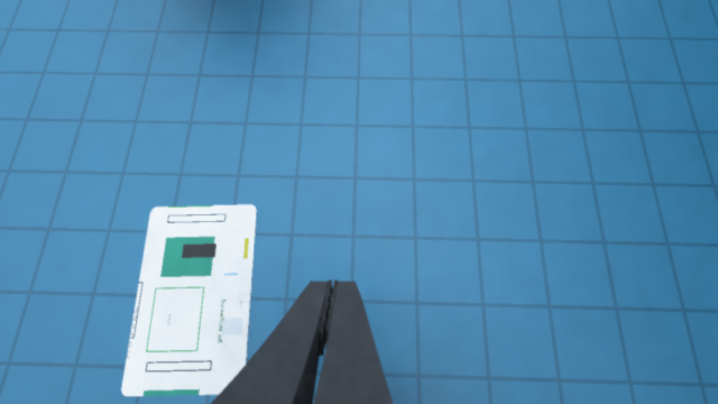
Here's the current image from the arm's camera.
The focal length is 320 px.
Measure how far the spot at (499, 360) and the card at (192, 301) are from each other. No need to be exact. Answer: Around 14 centimeters.
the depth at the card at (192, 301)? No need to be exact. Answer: 15 centimeters.
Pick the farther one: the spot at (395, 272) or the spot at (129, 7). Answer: That would be the spot at (129, 7).
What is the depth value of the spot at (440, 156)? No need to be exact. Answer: Somewhere near 17 centimeters.
